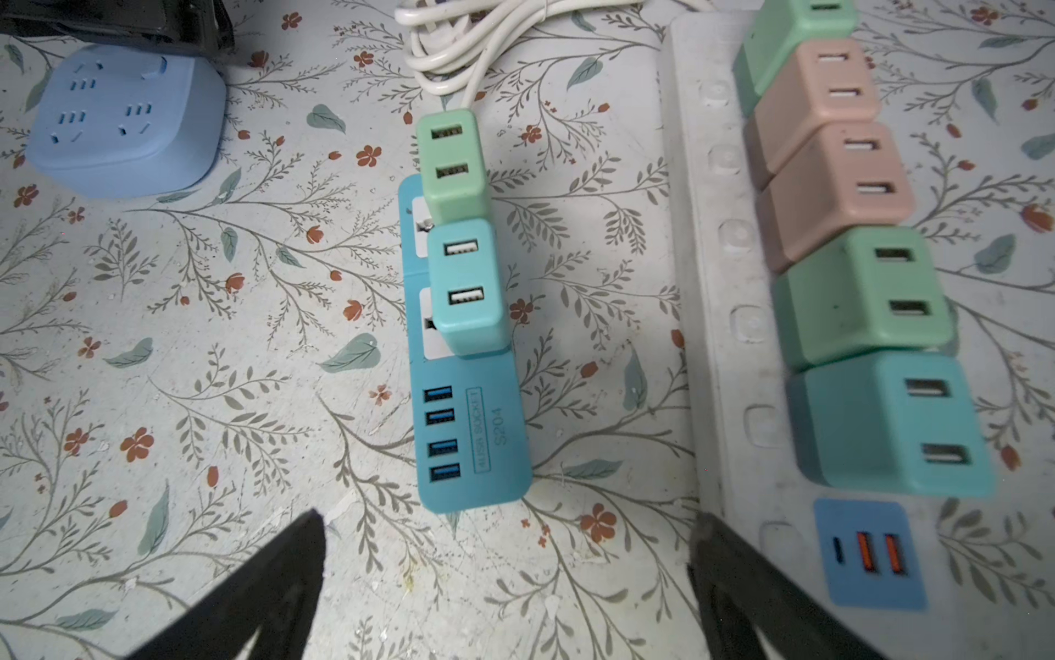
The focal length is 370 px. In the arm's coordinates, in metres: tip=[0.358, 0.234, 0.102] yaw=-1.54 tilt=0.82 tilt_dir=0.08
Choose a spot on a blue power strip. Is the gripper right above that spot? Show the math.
Blue power strip: pixel (468, 434)
Going straight down, the gripper lands at: (512, 507)
Error right in the picture ≈ -0.019 m
Error up in the picture ≈ 0.028 m
Picture right, in the arm's axes = (cos(yaw), sin(yaw)) = (cos(-1.54), sin(-1.54)) = (0.031, -1.000)
Picture up, in the arm's axes = (-sin(yaw), cos(yaw)) = (1.000, 0.031)
Move = error right × picture right + error up × picture up = -0.019 × (0.031, -1.000) + 0.028 × (1.000, 0.031) = (0.027, 0.020) m
Target = tip + move = (0.358, 0.234) + (0.027, 0.020) = (0.385, 0.254) m
Distance to move = √(0.027² + 0.020²) = 0.034 m
Lined up (within 0.02 m)? 0.034 ≥ 0.02, so no
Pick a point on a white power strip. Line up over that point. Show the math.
White power strip: pixel (719, 286)
Going straight down, the gripper lands at: (512, 507)
Error right in the picture ≈ 0.098 m
Error up in the picture ≈ 0.089 m
Picture right, in the arm's axes = (cos(yaw), sin(yaw)) = (cos(-1.54), sin(-1.54)) = (0.031, -1.000)
Picture up, in the arm's axes = (-sin(yaw), cos(yaw)) = (1.000, 0.031)
Move = error right × picture right + error up × picture up = 0.098 × (0.031, -1.000) + 0.089 × (1.000, 0.031) = (0.092, -0.095) m
Target = tip + move = (0.358, 0.234) + (0.092, -0.095) = (0.450, 0.139) m
Distance to move = √(0.092² + (-0.095)²) = 0.132 m
Lined up before the move (within 0.02 m)? 0.132 ≥ 0.02, so no
